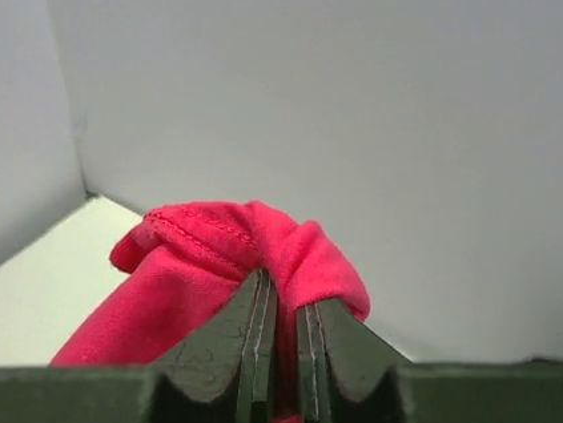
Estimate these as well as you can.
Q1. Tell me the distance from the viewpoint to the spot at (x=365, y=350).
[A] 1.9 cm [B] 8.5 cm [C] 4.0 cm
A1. [B]

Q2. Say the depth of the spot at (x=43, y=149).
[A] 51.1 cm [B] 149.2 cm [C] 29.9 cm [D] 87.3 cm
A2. [D]

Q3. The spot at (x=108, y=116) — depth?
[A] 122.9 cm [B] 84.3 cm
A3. [B]

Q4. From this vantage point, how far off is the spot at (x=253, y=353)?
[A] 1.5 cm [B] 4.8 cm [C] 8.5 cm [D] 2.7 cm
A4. [C]

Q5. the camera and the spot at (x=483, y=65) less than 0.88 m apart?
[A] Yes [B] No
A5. [A]

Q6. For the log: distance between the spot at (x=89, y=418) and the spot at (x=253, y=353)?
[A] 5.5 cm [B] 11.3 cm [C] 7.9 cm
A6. [A]

